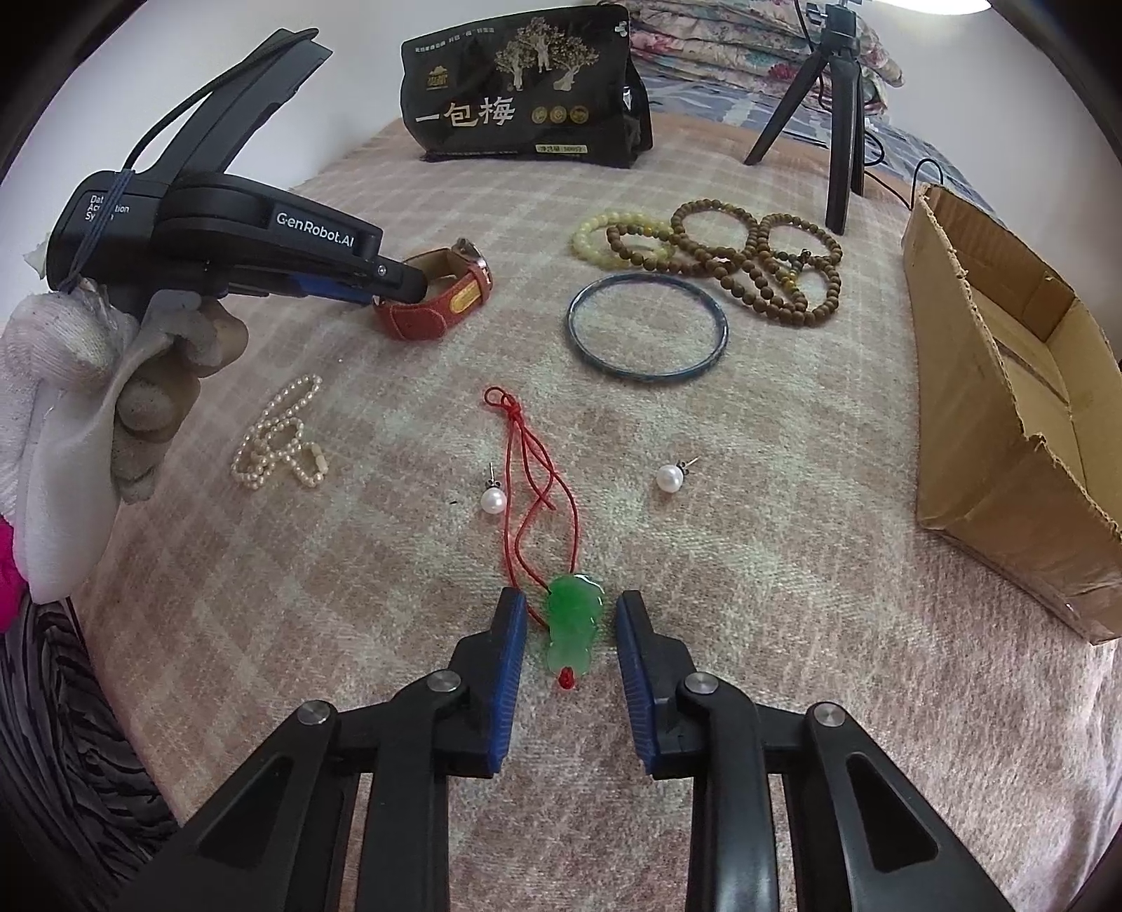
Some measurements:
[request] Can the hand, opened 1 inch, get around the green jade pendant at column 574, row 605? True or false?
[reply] true
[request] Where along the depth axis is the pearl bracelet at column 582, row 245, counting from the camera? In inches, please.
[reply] Close to 8.1 inches.
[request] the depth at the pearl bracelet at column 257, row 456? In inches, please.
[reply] Approximately 6.4 inches.
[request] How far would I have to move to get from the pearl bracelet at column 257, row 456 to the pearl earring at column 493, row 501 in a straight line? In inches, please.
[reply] Around 4.9 inches.
